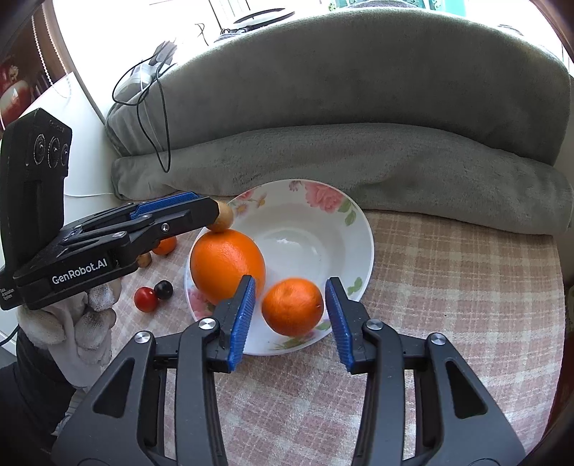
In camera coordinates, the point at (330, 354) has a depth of 152 mm.
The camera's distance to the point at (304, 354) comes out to 157 mm.
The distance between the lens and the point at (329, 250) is 199 mm.
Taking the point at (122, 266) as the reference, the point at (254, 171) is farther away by 187 mm.
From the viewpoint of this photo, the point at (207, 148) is 287 mm away.
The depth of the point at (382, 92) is 169 mm.
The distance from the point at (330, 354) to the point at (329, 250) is 93 mm.
